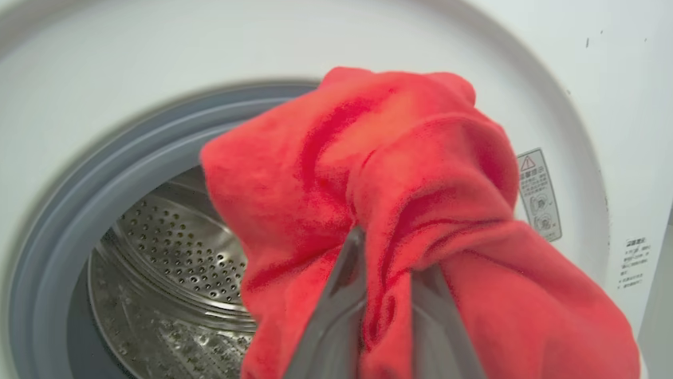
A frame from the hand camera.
1. From the camera, how far is point (x=605, y=2)? Use a full sentence.
The depth of point (x=605, y=2) is 21.5cm.
2. Camera-to-point (x=605, y=136) range? Use a full sentence.
The estimated depth of point (x=605, y=136) from the camera is 24.3cm.
3. Determine whether point (x=132, y=140) is positioned at a distance of less than 40cm from the camera.
yes
4. What depth does the camera see point (x=268, y=57) at? Use a full sentence.
Point (x=268, y=57) appears at a camera distance of 21.3cm.
5. Measure point (x=529, y=155) to point (x=605, y=2), straight line. Use a full sentence.
The real-world distance between point (x=529, y=155) and point (x=605, y=2) is approximately 10.1cm.
6. At what distance from the camera does point (x=639, y=239) appear? Use a full sentence.
Point (x=639, y=239) is at a depth of 28.0cm.
7. Guess how far point (x=56, y=298) is from the lens. Use a full sentence.
In this image, the depth of point (x=56, y=298) is roughly 23.9cm.
